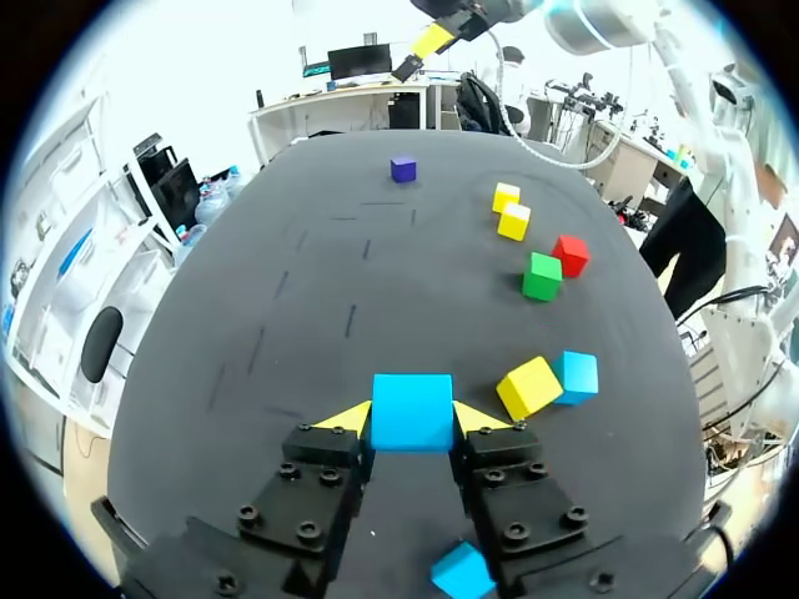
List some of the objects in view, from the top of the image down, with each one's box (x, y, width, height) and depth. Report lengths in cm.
black backpack: [457, 72, 52, 63], 87.4 cm
white desk: [248, 80, 196, 85], 212.0 cm
purple cube: [391, 157, 26, 26], 35.0 cm
plastic water bottle: [226, 165, 17, 37], 127.6 cm
yellow cube: [492, 182, 29, 31], 29.1 cm
plastic water bottle: [195, 182, 35, 44], 117.4 cm
yellow cube: [497, 203, 34, 38], 26.2 cm
red cube: [552, 235, 39, 43], 22.6 cm
green cube: [523, 252, 40, 49], 20.7 cm
yellow cube: [497, 357, 66, 64], 15.0 cm

